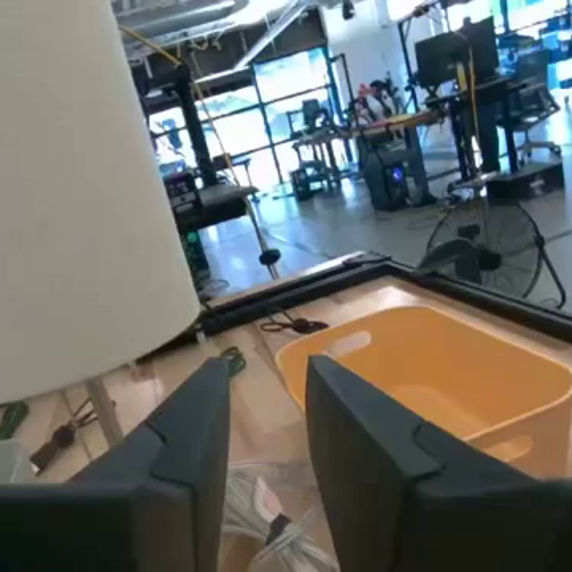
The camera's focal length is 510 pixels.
Q1. Is the orange bin seen at [434, 374] right of the gripper or left of it?
A1. Right

Q2. Distance the end effector must still advance to draw level with the orange bin seen at [434, 374]?
A2. 0.299 metres

